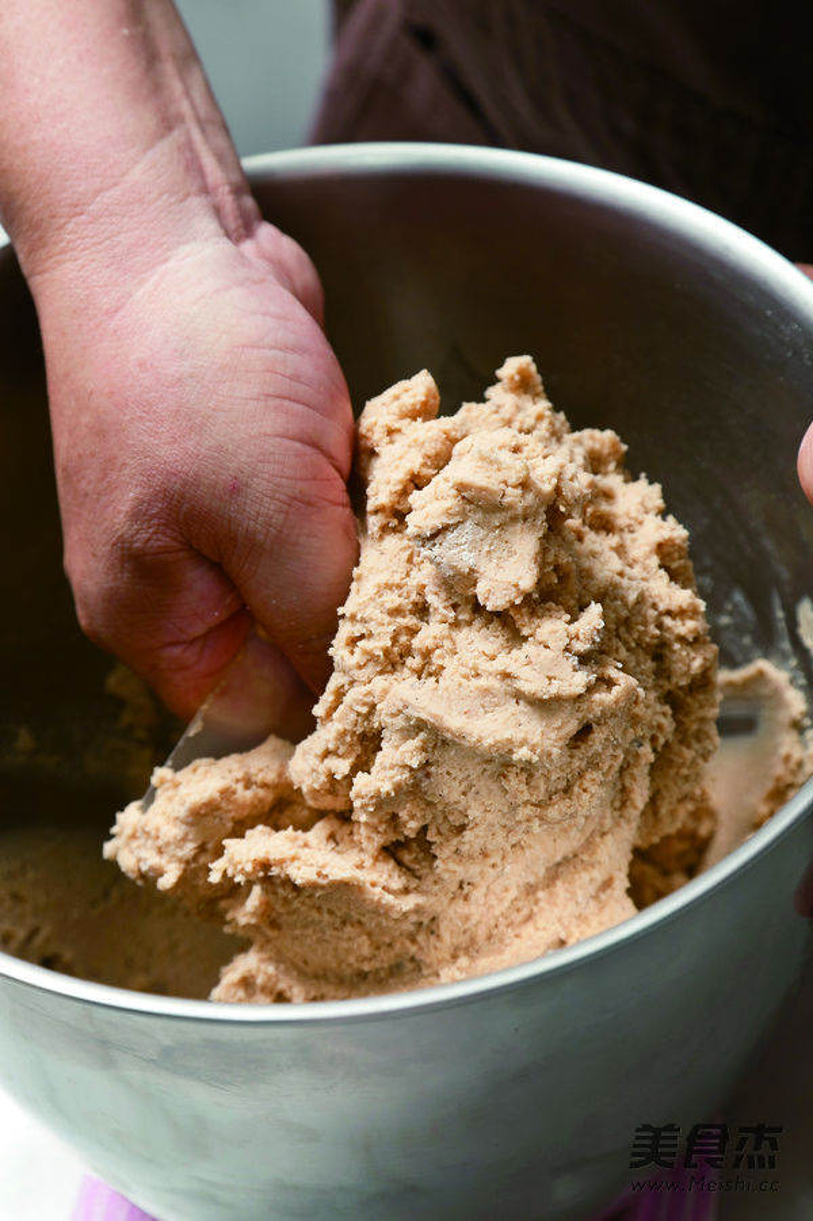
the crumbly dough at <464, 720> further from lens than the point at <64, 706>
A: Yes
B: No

B

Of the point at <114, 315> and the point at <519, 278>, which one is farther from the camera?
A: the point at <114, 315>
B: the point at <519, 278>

B

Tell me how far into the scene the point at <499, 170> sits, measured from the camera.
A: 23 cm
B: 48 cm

B

